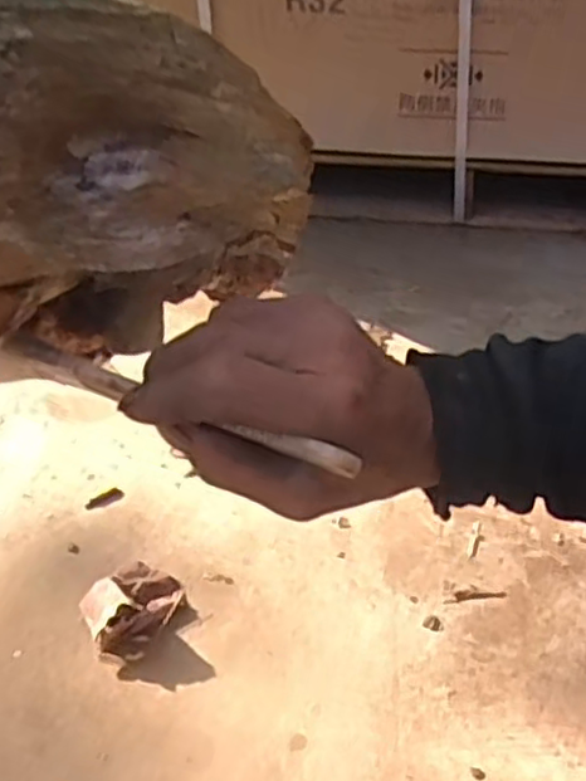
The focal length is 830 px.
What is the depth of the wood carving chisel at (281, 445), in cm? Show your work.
Edge pixels: (6, 343), (358, 472)
Real size ~ 14.8 cm
Apparent size = sqrt((358 - 6)**2 + (472 - 343)**2) = 375 px
Distance from the camera = focal length * real size / apparent size = 830 * 14.8 / 375 = 32.8 cm
